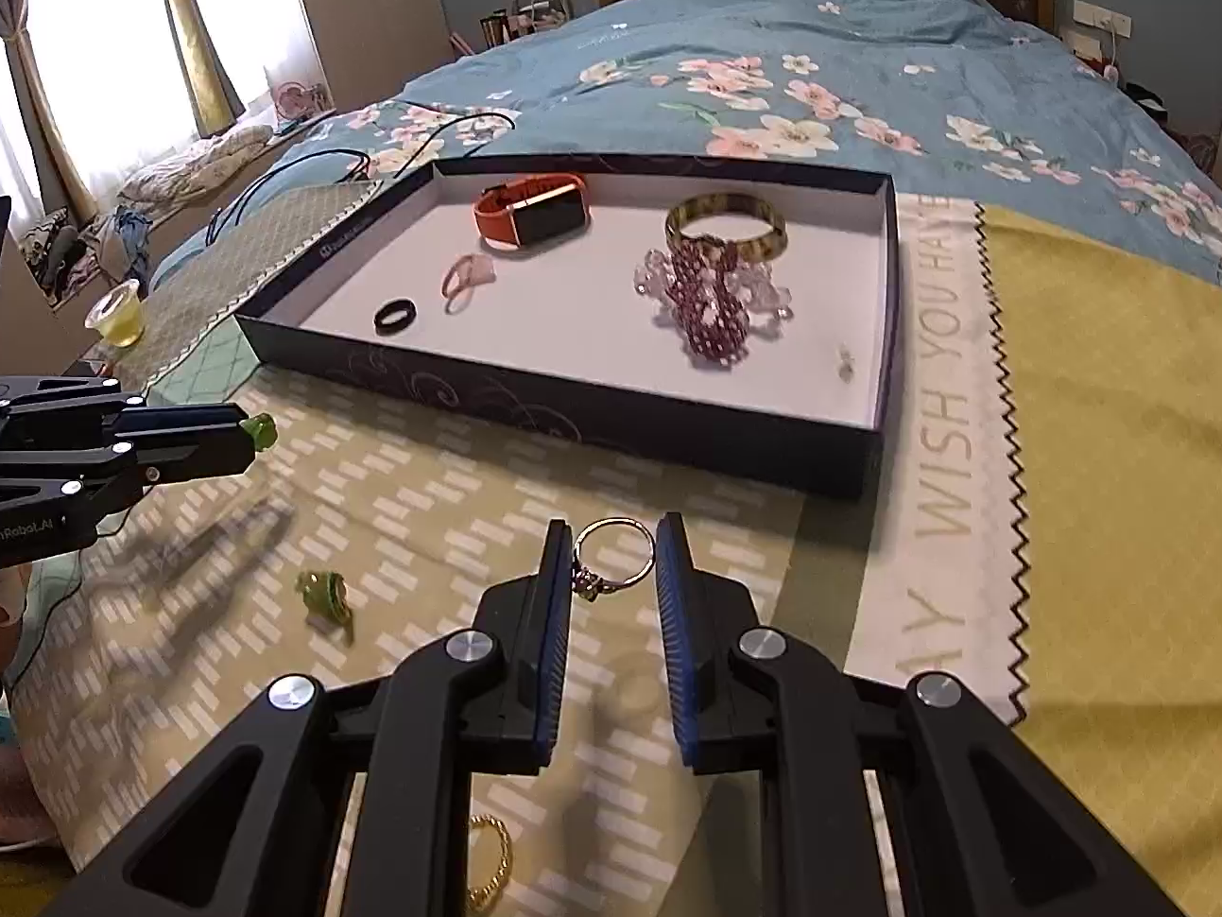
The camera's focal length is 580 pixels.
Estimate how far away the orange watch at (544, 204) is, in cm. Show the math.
Actual size ≈ 6.3 cm
Endpoints: (477, 227), (586, 191)
Size in pixels = √((586 - 477)² + (227 - 191)²) = 115 px
Depth = focal length · actual size / size in pixels = 580 · 6.3 / 115 = 31.8 cm
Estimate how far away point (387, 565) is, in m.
0.17
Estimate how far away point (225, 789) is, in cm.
4.9
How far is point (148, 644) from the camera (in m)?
0.15
